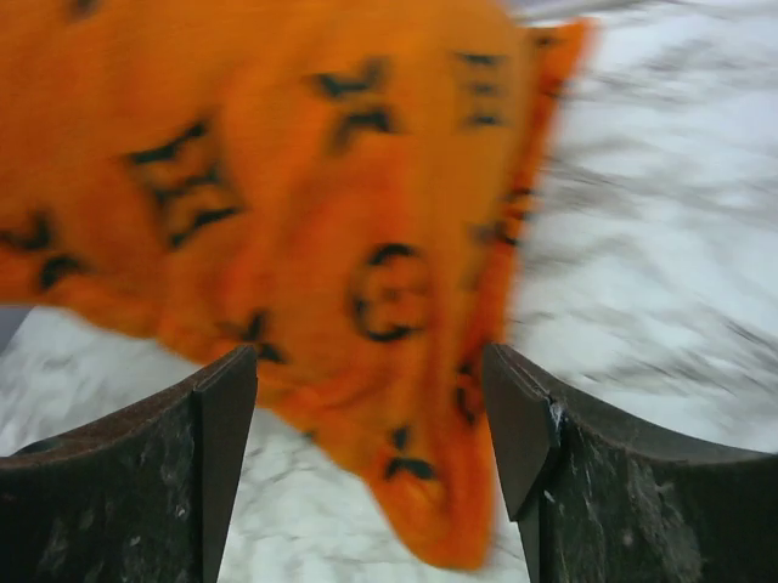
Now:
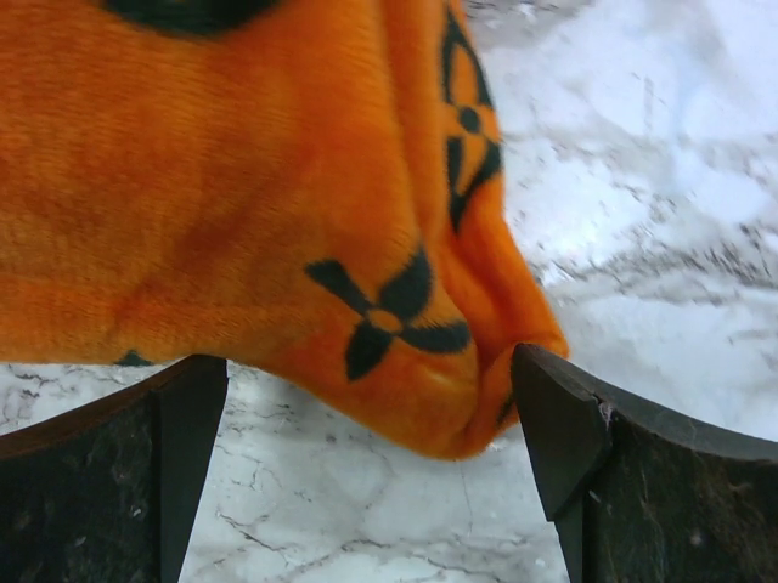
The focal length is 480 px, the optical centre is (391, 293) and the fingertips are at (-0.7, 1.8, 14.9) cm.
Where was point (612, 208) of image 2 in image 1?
[603, 342]
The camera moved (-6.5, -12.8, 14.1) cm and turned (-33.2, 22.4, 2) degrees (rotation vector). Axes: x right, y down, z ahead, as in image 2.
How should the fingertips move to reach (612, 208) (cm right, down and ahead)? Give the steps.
Same point in image 1: (603, 342)
Lens distortion: small
Without the rotation = (603, 342) rotated by (33.2, -22.4, -2) degrees = (407, 45)
Parallax in x = 407 - 612 = -205 px
Pixels from centre = 407 - 391 = 16 px
Depth = (focal length × move right - pixels from centre × move ahead) / parallax = (480 × (-6.5) - 16 × 14.1) / (-205) = (-3120 - 225.6) / (-205) = -3345.6 / (-205) = 16.3 cm
Right of the camera = (x - centre x) × depth / focal length = (612 - 391) × 16.3 / 480 = 7.5 cm
Down from the camera = (y - centre y) × depth / focal length = (208 - 293) × 16.3 / 480 = -2.9 cm
Offset = (right, down, depth) - fingertips = (7.5, -2.9, 16.3) - (-0.7, 1.8, 14.9) = (8.2, -4.7, 1.4) cm
Between the fingers? no
